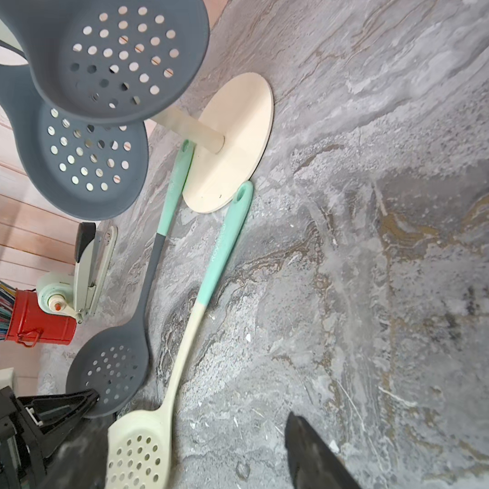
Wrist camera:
Measured sideways from the fingers, the position of the mint-handled skimmer at [141, 432] is six centimetres to the left.
Ignoring sideways offset, the mint-handled skimmer at [141, 432] is ahead of the fingertips along the gripper's pointing direction by fourteen centimetres.
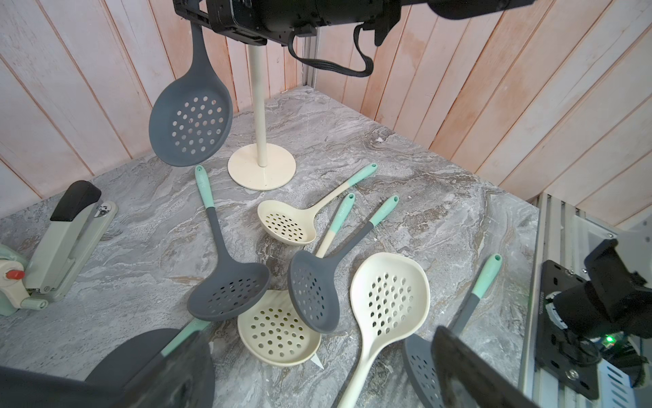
Measured sideways from the fingers, the position of the stapler is thirty-four centimetres to the left.
Ignoring sideways offset, the stapler is ahead of the fingertips along the gripper's pointing direction by twenty-one centimetres.
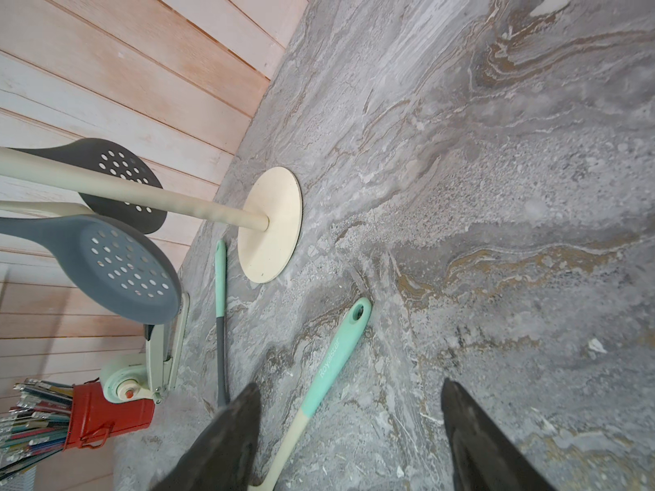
Ignoring sideways offset, the mint-tipped handle at [355, 321] is ahead of the fingertips along the gripper's pointing direction by eleven centimetres.
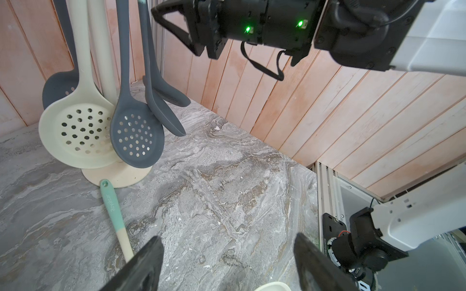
Ignoring sideways offset, the teal handle is ahead of the fingertips along the gripper's pointing direction by seventeen centimetres.
